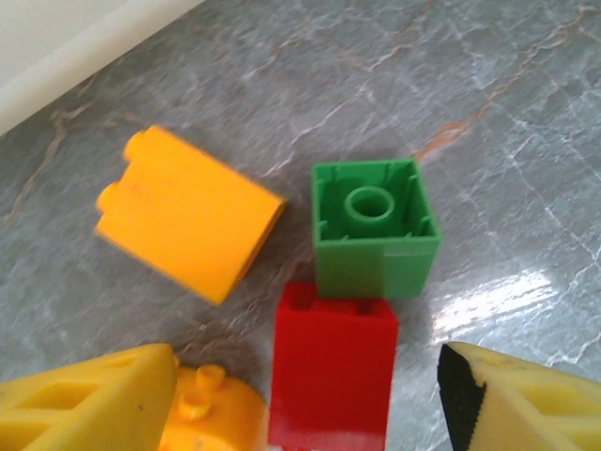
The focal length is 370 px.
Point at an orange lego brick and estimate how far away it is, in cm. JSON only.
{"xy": [186, 215], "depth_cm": 9.4}
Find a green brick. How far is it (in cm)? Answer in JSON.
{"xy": [392, 246], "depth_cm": 9.3}
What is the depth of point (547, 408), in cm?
7.1
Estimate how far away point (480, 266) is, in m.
0.122
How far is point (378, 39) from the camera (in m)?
0.118
